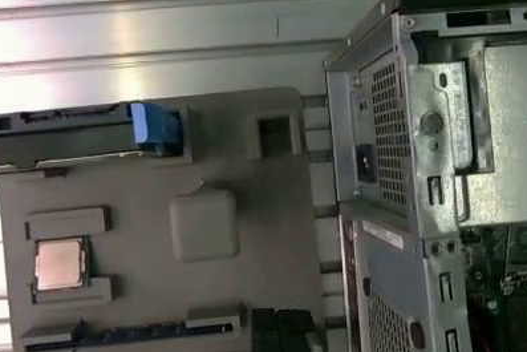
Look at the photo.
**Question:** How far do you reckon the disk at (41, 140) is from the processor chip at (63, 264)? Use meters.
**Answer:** 0.164 meters

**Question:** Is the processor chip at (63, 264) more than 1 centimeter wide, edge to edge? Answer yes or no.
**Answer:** Yes

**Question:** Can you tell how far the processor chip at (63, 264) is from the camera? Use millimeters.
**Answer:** 356 millimeters

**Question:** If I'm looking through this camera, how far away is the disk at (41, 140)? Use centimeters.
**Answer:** 22.2 centimeters

